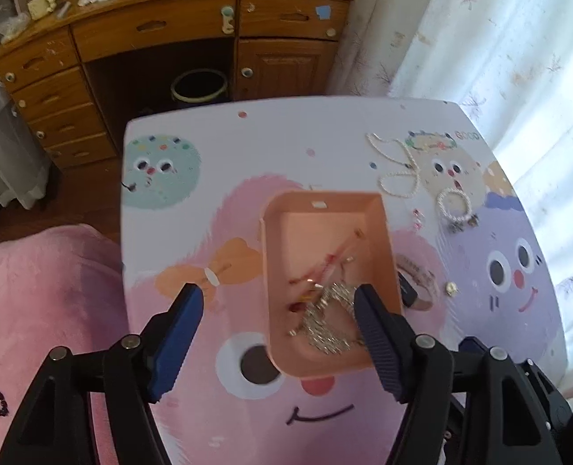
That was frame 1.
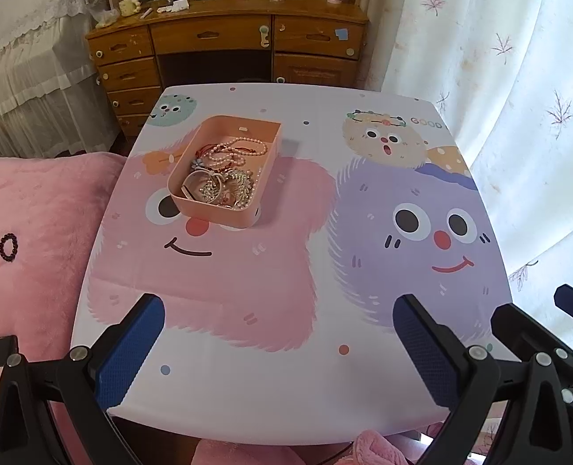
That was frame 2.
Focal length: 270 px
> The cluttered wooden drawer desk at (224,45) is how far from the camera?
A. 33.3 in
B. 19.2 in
A.
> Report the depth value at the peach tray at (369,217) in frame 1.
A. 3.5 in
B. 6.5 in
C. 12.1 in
C.
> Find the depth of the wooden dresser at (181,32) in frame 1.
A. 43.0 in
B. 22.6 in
B.
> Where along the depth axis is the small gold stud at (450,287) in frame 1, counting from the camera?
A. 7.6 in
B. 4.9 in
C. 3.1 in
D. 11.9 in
D.
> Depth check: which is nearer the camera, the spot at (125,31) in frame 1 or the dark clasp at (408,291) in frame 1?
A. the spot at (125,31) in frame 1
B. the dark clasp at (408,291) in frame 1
B.
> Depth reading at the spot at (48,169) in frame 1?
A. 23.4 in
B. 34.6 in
B.
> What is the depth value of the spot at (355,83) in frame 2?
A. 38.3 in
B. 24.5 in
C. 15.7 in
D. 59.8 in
A.
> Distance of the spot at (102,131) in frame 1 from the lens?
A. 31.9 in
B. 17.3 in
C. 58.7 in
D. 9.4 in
A.
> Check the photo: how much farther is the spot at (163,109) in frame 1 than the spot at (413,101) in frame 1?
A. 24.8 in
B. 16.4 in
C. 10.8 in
A.
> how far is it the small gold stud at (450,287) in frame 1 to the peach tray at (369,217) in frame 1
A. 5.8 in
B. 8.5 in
A.
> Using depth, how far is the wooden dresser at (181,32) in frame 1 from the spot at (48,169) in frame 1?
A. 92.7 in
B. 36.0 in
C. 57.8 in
B.
